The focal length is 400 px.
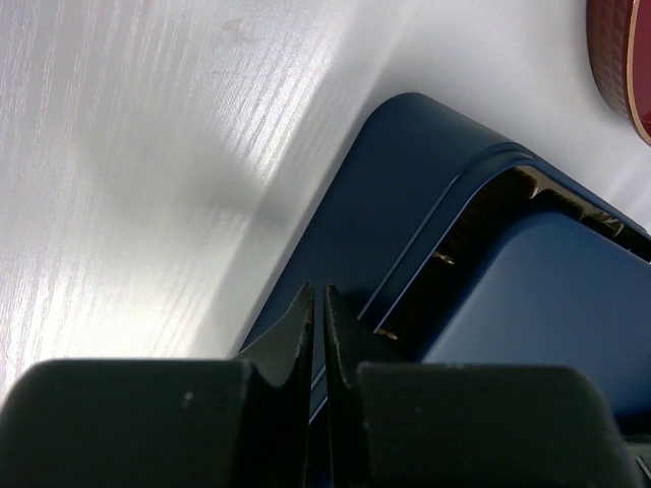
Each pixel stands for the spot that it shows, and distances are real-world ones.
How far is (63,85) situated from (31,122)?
1.4 centimetres

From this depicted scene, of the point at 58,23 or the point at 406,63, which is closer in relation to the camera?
the point at 58,23

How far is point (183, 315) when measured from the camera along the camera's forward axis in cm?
17.4

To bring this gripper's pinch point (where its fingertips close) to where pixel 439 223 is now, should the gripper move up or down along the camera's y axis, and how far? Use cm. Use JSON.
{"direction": "up", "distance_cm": 2.5}

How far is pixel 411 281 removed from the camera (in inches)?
5.05

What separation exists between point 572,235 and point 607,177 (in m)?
0.15

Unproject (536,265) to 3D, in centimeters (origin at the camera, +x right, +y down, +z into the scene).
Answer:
(8.1, 0.8, 15.4)

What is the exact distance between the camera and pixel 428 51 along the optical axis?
0.15 m

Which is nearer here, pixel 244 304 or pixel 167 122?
pixel 167 122

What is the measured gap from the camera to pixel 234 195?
0.494 ft

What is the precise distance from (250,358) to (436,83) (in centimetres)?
13.4

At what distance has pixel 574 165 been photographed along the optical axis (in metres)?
0.24

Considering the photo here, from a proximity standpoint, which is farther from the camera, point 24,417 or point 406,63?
point 406,63

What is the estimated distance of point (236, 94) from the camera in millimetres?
129

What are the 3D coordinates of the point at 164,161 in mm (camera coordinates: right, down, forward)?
(-54, -28, 132)

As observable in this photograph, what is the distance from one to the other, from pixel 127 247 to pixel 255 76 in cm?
7.5

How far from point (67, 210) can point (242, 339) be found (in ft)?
0.33

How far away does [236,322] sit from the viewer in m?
0.19

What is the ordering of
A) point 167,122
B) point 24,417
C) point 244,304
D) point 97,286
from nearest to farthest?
point 24,417 → point 167,122 → point 97,286 → point 244,304

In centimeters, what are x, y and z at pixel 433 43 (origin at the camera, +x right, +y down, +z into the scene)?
(4.1, -7.7, 15.0)

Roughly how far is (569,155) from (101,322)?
10.06 inches

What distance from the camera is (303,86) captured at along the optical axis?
138 mm

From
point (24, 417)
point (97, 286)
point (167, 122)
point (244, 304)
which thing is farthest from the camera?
point (244, 304)

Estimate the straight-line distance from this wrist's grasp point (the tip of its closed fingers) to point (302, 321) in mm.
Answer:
44

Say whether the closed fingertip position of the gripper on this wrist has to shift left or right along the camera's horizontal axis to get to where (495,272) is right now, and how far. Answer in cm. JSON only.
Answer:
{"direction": "right", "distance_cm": 6.6}

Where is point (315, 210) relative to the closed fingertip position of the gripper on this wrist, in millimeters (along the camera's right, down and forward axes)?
(-1, -33, 23)

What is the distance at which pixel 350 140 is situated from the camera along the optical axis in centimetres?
15.9
